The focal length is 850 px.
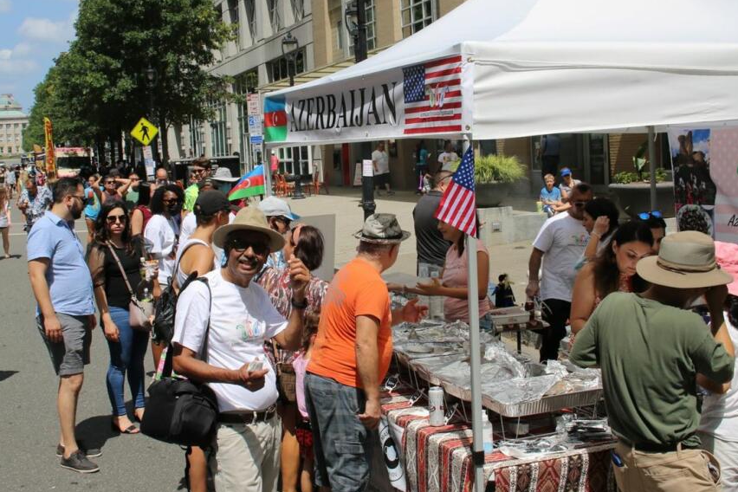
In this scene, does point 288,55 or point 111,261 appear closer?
point 111,261

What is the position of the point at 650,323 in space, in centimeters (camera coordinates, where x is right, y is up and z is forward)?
(112, -31, 345)

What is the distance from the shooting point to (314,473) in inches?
202

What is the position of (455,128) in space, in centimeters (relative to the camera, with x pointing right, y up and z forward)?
(41, 56, 406)

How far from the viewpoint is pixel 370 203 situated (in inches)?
537

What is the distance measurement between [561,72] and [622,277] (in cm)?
127

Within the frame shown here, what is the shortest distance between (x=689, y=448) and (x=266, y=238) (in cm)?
196

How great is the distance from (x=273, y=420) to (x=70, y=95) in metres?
38.9

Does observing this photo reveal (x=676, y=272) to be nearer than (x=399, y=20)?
Yes

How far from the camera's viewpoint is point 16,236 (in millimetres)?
24660

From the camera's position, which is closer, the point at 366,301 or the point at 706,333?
the point at 706,333

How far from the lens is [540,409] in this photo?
13.7 ft

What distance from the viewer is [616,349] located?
11.6 ft

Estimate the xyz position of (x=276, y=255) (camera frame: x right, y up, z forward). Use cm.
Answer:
(-74, -7, 675)

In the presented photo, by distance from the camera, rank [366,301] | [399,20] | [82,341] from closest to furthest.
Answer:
[366,301]
[82,341]
[399,20]

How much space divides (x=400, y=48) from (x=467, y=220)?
7.73 feet

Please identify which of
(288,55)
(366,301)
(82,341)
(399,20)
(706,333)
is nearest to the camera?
(706,333)

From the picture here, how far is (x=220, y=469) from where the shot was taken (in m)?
3.72

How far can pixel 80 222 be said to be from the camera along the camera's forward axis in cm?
2764

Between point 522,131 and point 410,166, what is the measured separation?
27.8 meters

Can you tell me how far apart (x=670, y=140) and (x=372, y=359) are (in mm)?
5251

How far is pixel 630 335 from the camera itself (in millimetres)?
3485

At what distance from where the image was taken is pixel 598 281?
4.89 metres
